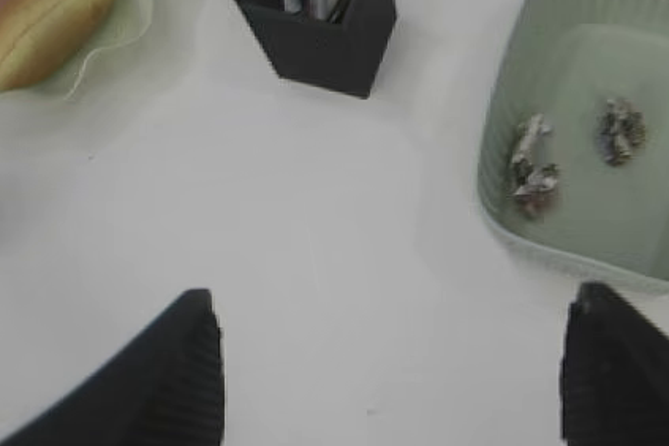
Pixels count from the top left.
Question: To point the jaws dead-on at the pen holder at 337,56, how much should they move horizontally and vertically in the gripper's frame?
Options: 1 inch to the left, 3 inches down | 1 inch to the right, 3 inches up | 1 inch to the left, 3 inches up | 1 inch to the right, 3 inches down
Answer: 1 inch to the left, 3 inches down

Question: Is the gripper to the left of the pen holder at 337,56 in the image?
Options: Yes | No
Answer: No

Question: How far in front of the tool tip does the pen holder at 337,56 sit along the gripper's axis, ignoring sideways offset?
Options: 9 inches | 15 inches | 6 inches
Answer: 15 inches

